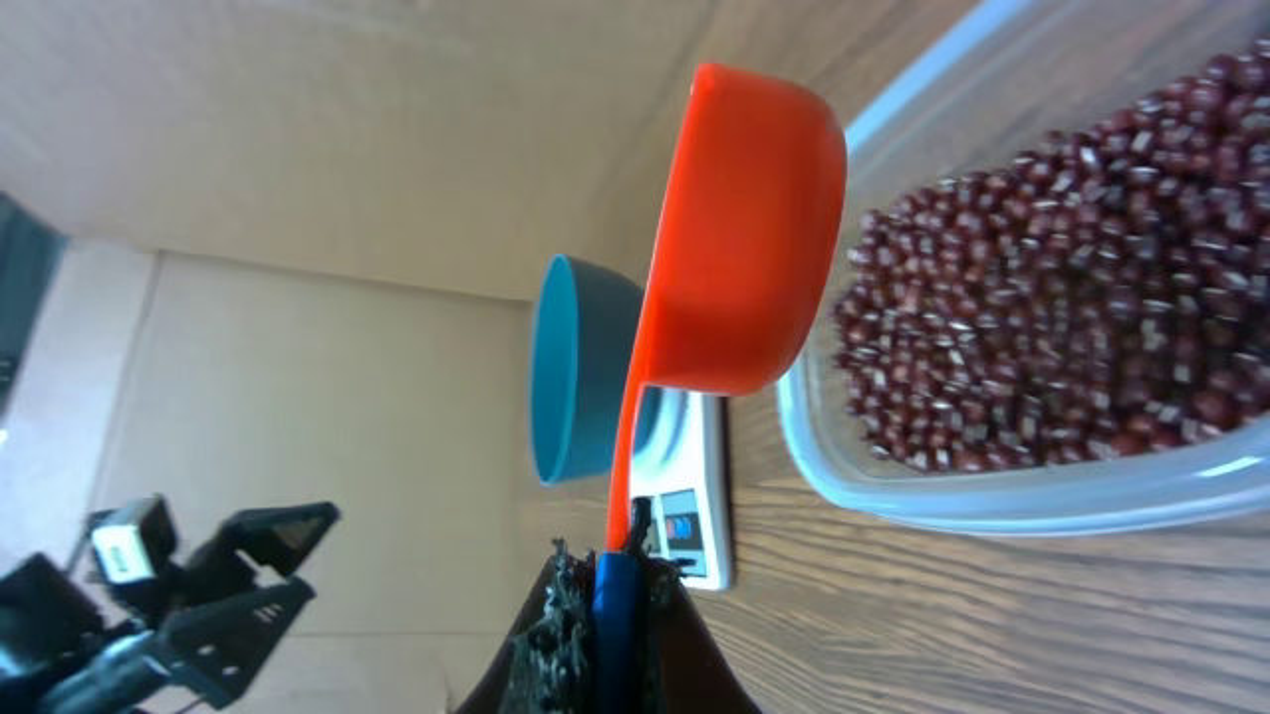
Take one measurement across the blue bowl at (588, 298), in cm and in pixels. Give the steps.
True span ≈ 14.6 cm
Edge pixels: (556, 483), (596, 267)
Span in pixels = sqrt((596 - 556)^2 + (483 - 267)^2) = 220 px
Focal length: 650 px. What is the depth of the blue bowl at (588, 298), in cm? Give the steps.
Distance = focal length * true span / span in pixels = 650 * 14.6 / 220 = 43.1 cm
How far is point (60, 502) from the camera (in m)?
0.936
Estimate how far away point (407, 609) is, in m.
1.143
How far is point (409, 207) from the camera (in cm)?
84.9
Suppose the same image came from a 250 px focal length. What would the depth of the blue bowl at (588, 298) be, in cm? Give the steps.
Distance = focal length * true span / span in pixels = 250 * 14.6 / 220 = 16.6 cm
